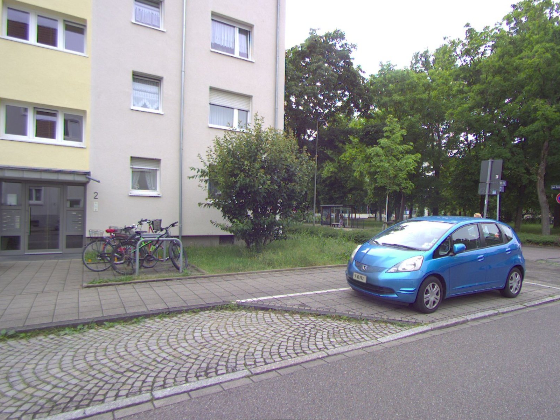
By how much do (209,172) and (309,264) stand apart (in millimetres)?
3677

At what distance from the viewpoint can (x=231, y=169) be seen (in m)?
9.54

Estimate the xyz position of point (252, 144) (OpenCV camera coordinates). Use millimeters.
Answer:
(-753, -1731, 9506)

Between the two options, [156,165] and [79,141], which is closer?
[79,141]

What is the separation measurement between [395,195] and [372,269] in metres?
33.2

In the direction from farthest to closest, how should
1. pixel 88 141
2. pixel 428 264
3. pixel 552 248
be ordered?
pixel 552 248 > pixel 88 141 > pixel 428 264

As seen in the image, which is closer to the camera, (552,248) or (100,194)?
(100,194)

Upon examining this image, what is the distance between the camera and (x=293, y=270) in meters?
8.44

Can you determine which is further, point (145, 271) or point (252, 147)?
point (252, 147)

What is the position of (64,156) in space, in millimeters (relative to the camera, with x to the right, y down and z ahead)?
(-6552, -1554, 10602)

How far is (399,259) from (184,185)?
883 cm

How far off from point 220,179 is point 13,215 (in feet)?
20.7

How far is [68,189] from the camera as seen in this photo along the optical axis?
12.4 meters

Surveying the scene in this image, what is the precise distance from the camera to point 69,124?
12861mm

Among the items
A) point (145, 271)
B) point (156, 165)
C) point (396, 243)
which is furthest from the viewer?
point (156, 165)

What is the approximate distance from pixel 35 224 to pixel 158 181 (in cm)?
494

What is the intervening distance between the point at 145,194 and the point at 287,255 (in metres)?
5.65

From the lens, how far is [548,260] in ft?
38.1

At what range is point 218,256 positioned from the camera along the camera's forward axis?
919cm

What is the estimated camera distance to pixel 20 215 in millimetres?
10333

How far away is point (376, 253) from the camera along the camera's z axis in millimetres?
5874

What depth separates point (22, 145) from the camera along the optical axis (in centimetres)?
1009

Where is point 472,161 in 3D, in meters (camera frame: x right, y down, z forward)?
(14.37, -3.47, 25.55)
